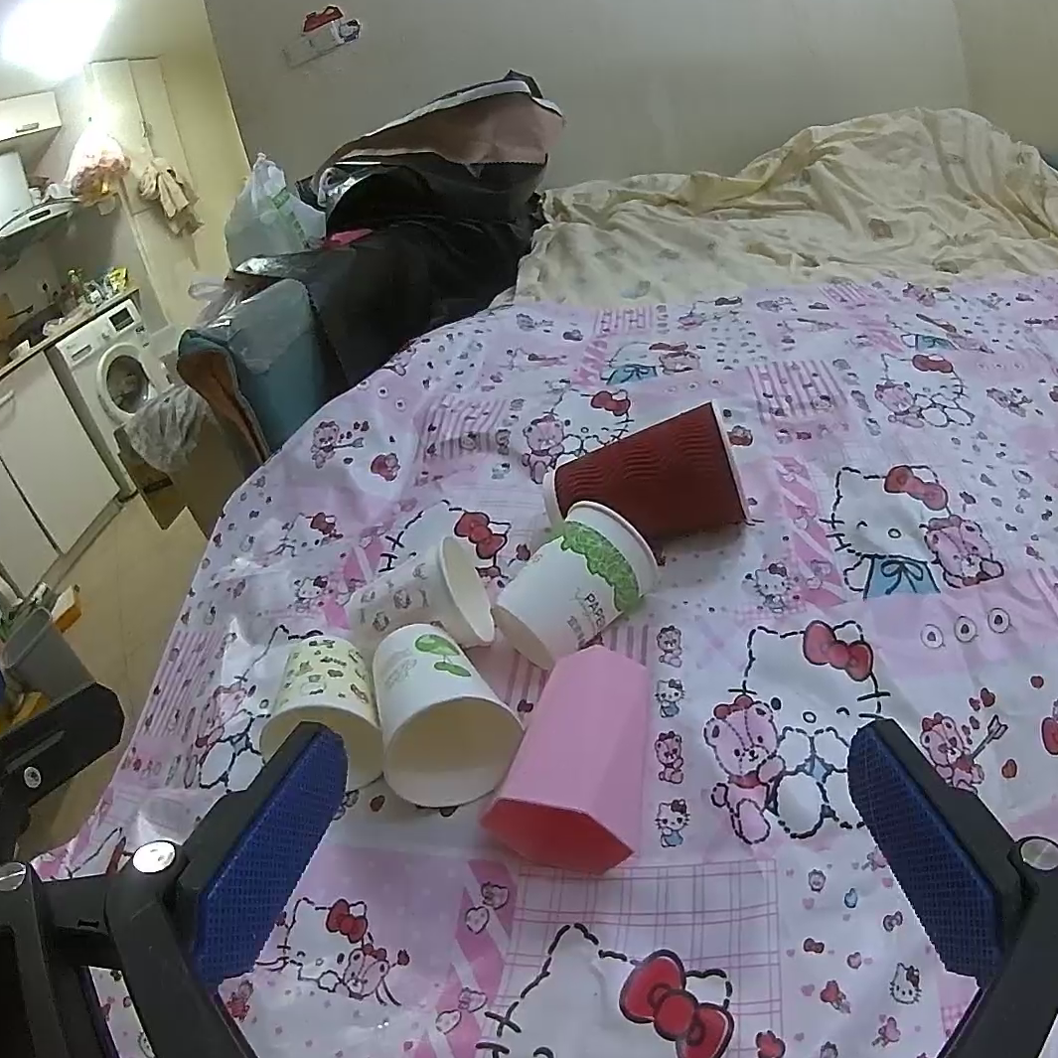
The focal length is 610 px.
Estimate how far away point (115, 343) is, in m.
2.063
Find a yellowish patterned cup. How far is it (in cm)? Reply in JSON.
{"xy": [322, 697], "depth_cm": 28.6}
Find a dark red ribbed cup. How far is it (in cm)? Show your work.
Position in the image: (656, 479)
Endpoints: (628, 434), (664, 542)
Span in the image = sqrt((664 - 628)^2 + (542 - 434)^2) = 114 px
Physical span ≈ 7.7 cm
Depth = focal length * physical span / span in the image = 610 * 7.7 / 114 = 41.2 cm
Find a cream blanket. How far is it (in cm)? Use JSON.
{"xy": [870, 200], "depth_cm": 107.2}
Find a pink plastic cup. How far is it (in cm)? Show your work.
Position in the image: (577, 767)
Endpoints: (523, 734), (644, 791)
Span in the image = sqrt((644 - 523)^2 + (791 - 734)^2) = 134 px
Physical span ≈ 5.9 cm
Depth = focal length * physical span / span in the image = 610 * 5.9 / 134 = 26.9 cm
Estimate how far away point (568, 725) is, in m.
0.265
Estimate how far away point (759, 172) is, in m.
1.227
